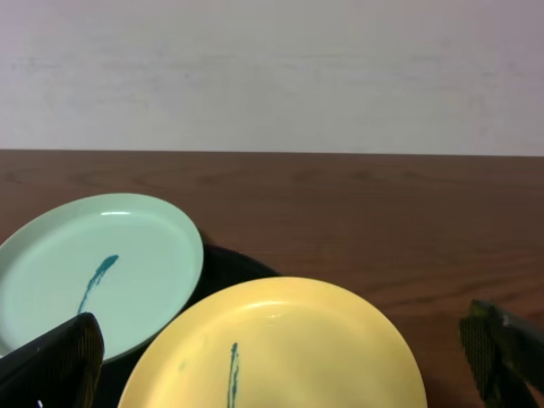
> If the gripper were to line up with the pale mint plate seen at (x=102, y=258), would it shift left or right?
left
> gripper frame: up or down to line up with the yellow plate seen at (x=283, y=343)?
down
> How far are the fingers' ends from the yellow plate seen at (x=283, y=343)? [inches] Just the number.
7.2
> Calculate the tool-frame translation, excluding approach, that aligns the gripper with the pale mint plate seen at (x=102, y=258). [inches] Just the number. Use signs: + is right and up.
[-6.2, -4.6]
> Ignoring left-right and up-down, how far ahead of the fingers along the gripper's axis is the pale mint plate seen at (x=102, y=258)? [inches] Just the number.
8.4
